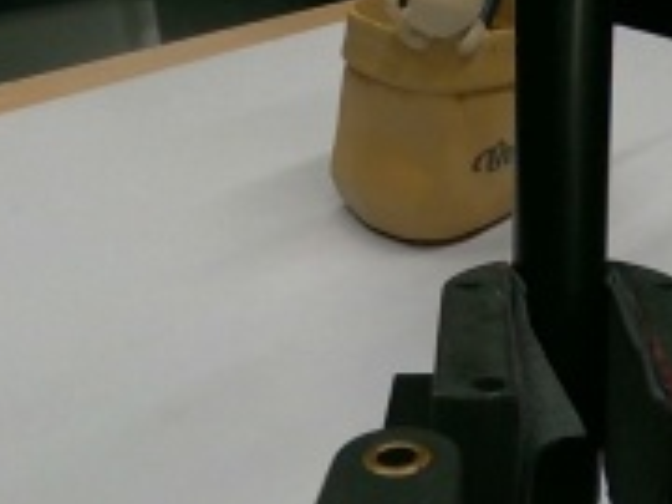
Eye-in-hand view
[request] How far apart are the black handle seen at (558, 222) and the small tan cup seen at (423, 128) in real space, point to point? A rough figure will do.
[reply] About 20cm.
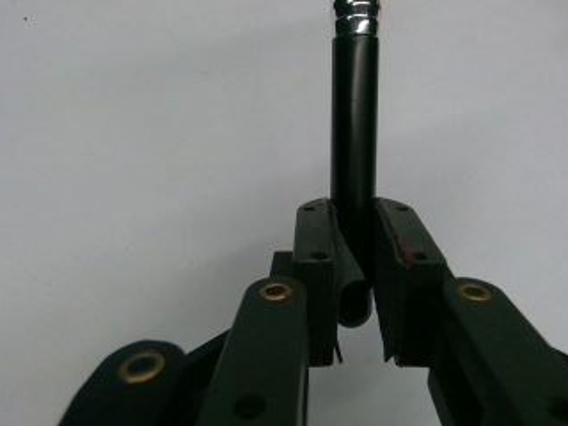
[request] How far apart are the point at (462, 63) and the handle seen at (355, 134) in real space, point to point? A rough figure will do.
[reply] About 15cm.
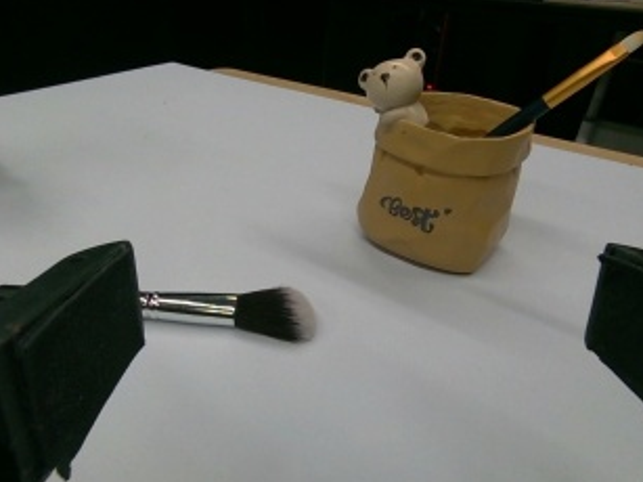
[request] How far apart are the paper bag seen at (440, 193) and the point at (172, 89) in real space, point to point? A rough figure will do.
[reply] About 43cm.
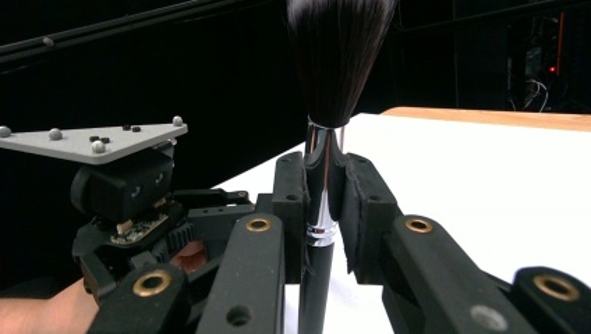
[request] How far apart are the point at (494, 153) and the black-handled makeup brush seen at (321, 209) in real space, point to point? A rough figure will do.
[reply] About 34cm.
